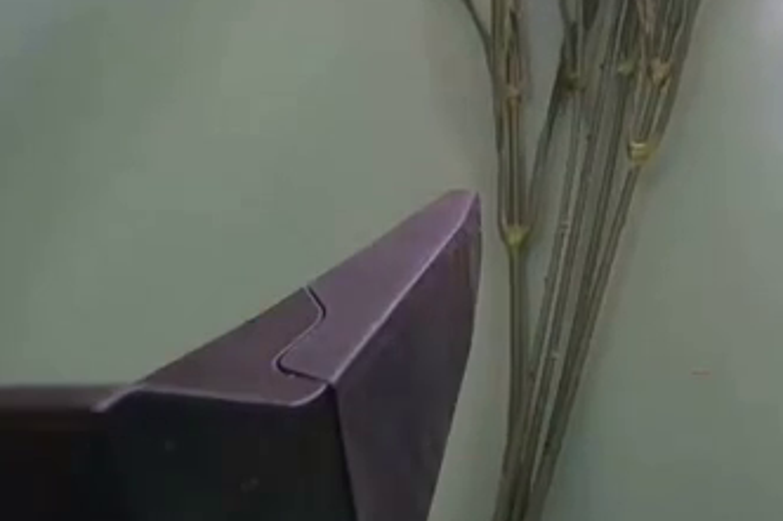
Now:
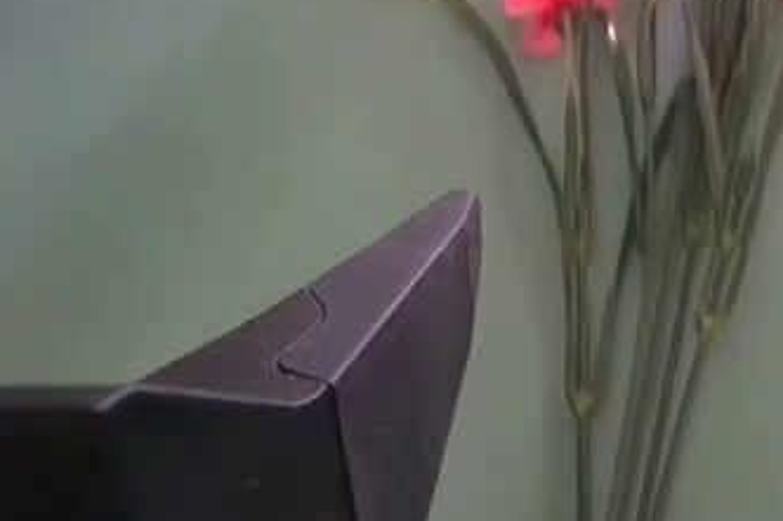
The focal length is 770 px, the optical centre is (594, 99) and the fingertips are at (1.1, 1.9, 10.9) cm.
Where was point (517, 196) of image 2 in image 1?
[451, 61]
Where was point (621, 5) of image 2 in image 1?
out of view
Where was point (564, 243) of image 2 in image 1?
[495, 91]
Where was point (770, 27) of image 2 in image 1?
out of view
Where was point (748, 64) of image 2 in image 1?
out of view
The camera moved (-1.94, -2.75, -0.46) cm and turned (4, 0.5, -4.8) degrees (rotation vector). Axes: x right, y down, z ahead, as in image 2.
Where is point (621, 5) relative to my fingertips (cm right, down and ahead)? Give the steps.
In image 1: out of view, so can't triangulate
Depth by eye ≈ 25.3 cm
Right of the camera = (x - centre x) · depth / focal length = (621 - 594) · 25.3 / 770 = 0.9 cm
Down from the camera = (y - centre y) · depth / focal length = (5 - 99) · 25.3 / 770 = -3.1 cm
From the fingertips = (right, down, depth) - fingertips = (0.9, -3.1, 25.3) - (1.1, 1.9, 10.9) = (-0.2, -5.0, 14.4) cm
Between the fingers? no
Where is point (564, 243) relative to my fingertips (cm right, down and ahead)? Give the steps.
In image 1: (495, 91)
Lens distortion: small
With the camera's turn undone = (495, 91) rotated by (-4, -0.5, 4.8) degrees = (487, 136)
Disparity in y = 136 - 243 = -107 px
Pixels from centre = 136 - 99 = 37 px
Depth = (focal length · move down - pixels from centre · move ahead) / disparity = (770 · (-2.75) - 37 · (-0.46)) / (-107) = (-2117.5 - (-17.02)) / (-107) = -2100.48 / (-107) = 19.6 cm
Right of the camera = (x - centre x) · depth / focal length = (564 - 594) · 19.6 / 770 = -0.8 cm
Down from the camera = (y - centre y) · depth / focal length = (243 - 99) · 19.6 / 770 = 3.7 cm
From the fingertips = (right, down, depth) - fingertips = (-0.8, 3.7, 19.6) - (1.1, 1.9, 10.9) = (-1.9, 1.8, 8.7) cm
Between the fingers? no
